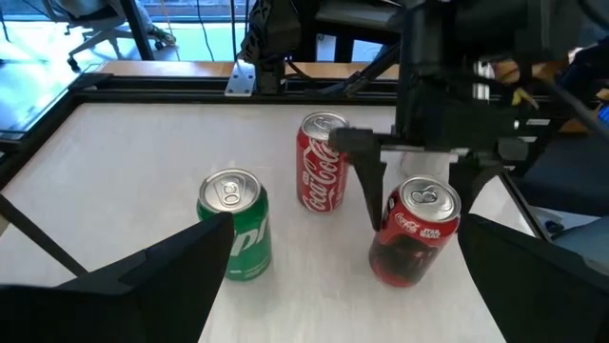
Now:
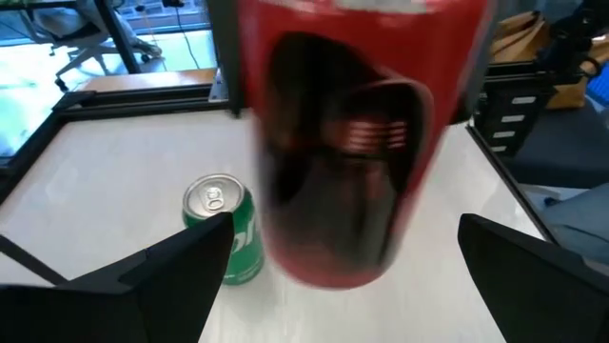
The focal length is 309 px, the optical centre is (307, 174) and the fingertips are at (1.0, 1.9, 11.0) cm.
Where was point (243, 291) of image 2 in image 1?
[248, 287]
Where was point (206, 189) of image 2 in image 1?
[223, 182]
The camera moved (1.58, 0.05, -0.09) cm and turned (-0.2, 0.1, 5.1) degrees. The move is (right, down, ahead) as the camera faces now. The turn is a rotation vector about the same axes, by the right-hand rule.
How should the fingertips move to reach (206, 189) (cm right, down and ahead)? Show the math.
Same point in image 1: (223, 182)
Lens distortion: small
Corrected for the turn = (223, 182) rotated by (0.2, -0.1, -5.1) degrees = (223, 188)
Disparity in x = 223 - 206 = 17 px
Pixels from centre = 223 - 307 = -84 px
Depth = (focal length · move right - pixels from centre · move ahead) / disparity = (309 · 1.58 - (-84) · (-0.09)) / 17 = (488.22 - 7.56) / 17 = 480.66 / 17 = 28.3 cm
Right of the camera = (x - centre x) · depth / focal length = (206 - 307) · 28.3 / 309 = -9.3 cm
Down from the camera = (y - centre y) · depth / focal length = (189 - 174) · 28.3 / 309 = 1.4 cm
From the fingertips = (right, down, depth) - fingertips = (-9.3, 1.4, 28.3) - (1.0, 1.9, 11.0) = (-10.3, -0.5, 17.3) cm
Would closing now pinch that exact spot? no
